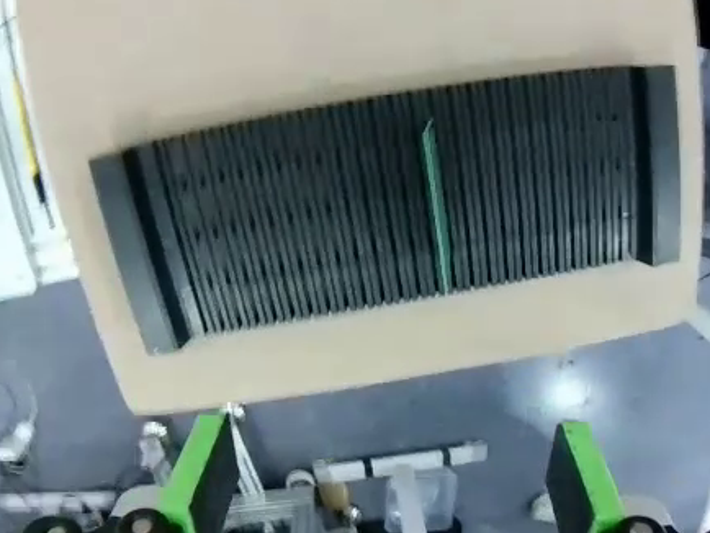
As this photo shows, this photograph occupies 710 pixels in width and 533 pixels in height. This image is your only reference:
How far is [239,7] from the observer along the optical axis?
43.2 cm

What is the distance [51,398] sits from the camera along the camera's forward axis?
1.59 m

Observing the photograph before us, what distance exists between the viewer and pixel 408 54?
17.84 inches

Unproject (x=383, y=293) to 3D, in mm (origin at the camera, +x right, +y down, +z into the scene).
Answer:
(25, 23, 506)

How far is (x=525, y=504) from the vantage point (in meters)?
1.88

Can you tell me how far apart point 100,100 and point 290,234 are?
20.0cm

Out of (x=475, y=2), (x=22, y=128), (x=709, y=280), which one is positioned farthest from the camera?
(x=709, y=280)

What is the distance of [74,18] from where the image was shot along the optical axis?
42.4 cm

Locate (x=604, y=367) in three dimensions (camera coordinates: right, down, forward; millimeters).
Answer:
(766, 311, 1674)

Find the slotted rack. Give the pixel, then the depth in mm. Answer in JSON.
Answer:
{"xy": [270, 236], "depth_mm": 478}

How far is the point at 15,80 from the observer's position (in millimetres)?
553

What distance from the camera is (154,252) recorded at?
462mm

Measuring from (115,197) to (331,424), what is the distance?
1.35m

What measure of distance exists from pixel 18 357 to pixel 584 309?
1.60 metres

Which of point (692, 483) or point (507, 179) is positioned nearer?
point (507, 179)

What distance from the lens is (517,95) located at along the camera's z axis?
1.469ft

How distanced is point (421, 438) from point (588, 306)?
128.2cm

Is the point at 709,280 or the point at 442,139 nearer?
the point at 442,139
